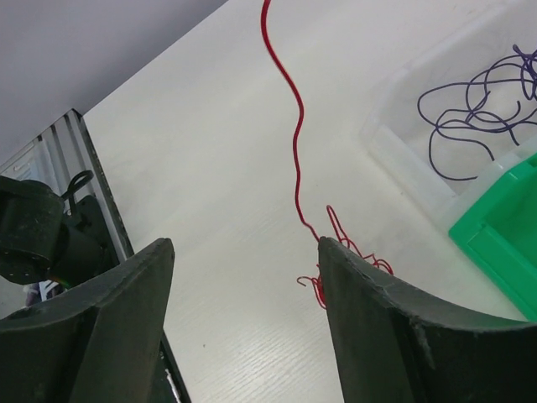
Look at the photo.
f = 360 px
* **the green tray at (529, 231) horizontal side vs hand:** right
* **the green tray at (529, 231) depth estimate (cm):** 28.1
